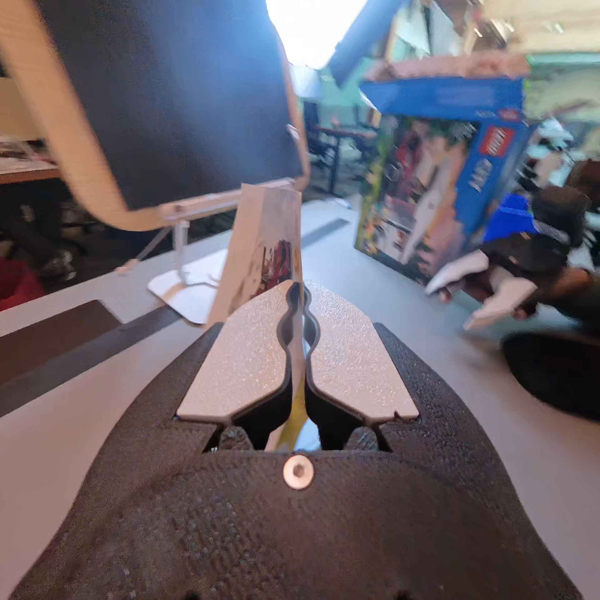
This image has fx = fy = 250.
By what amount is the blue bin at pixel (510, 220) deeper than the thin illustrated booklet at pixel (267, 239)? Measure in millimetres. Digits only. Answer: 534
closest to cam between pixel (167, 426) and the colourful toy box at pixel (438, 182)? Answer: pixel (167, 426)
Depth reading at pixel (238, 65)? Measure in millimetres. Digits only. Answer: 325
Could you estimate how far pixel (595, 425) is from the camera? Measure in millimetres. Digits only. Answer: 282
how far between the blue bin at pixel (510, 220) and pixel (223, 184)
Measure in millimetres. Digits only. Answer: 756
